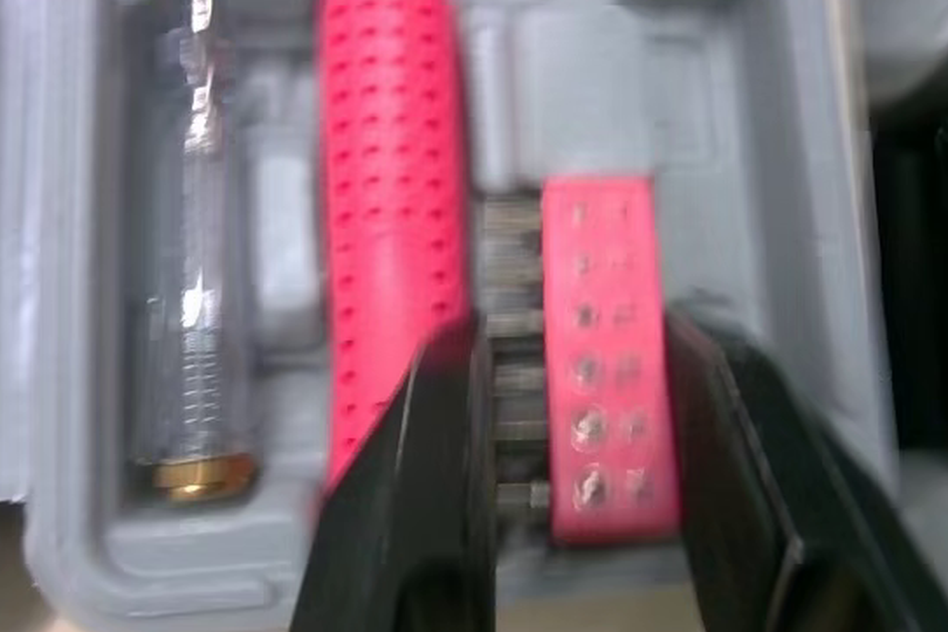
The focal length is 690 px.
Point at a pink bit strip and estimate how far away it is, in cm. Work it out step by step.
Pixel: (601, 358)
Edges: (601, 177), (616, 540)
Span in the image = sqrt((616 - 601)^2 + (540 - 177)^2) = 363 px
True span ≈ 5.1 cm
Distance from the camera = focal length * true span / span in the image = 690 * 5.1 / 363 = 9.7 cm
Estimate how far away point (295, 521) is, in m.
0.090
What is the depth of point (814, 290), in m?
0.102
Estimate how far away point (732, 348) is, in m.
0.078
